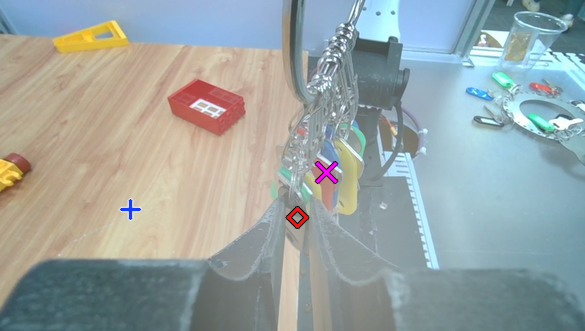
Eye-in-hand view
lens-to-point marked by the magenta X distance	6.0 in.
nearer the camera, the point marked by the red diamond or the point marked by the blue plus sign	The point marked by the red diamond.
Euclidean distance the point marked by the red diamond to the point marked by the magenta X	1.1 in.
